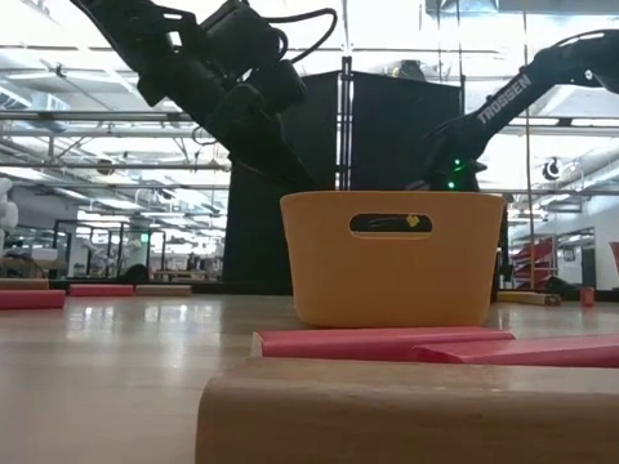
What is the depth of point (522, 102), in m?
0.609
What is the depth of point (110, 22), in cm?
41.4
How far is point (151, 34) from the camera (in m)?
0.425
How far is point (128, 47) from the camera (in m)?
0.418
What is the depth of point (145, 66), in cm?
45.4
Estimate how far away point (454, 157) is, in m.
0.659
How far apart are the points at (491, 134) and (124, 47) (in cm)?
50.1
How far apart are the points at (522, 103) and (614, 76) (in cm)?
12.7
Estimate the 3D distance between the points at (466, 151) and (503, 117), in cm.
7.2
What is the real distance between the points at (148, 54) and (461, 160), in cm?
45.4
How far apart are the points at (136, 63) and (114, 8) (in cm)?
5.3
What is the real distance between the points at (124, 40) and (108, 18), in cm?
2.5
